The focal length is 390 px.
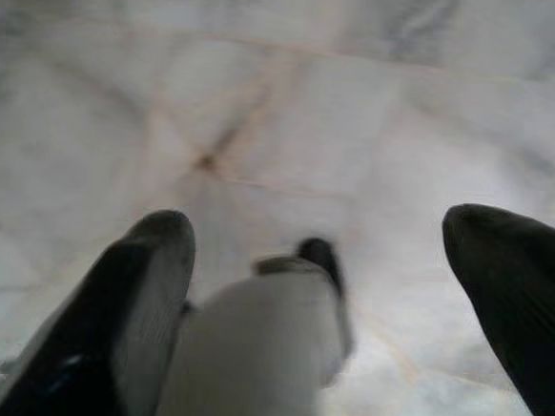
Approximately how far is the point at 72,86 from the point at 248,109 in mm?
470

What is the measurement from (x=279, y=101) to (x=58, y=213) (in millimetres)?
568

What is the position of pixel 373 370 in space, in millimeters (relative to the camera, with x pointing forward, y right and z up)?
(614, 153, -260)

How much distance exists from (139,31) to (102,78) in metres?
0.135

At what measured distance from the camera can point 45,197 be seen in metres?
0.868

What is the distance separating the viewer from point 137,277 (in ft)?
0.224

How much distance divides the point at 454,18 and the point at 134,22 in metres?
0.658

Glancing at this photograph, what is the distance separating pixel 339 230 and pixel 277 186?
0.128 meters

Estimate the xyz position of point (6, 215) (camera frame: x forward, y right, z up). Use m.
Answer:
(0.880, -0.622, -0.016)

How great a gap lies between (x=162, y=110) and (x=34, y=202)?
375 millimetres

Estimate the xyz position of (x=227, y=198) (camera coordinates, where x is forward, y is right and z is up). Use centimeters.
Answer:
(67.1, -8.7, 1.5)

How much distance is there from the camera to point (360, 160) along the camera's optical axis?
2.039 ft

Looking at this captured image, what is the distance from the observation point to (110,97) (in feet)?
2.793

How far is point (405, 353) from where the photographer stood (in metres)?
0.604

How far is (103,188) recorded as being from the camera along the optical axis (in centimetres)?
83.5

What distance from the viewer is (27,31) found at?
0.889m

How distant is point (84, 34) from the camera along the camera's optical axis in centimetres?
87.0

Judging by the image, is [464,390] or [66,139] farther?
[66,139]

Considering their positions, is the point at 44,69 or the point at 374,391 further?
the point at 44,69

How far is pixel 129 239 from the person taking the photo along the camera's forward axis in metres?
0.080
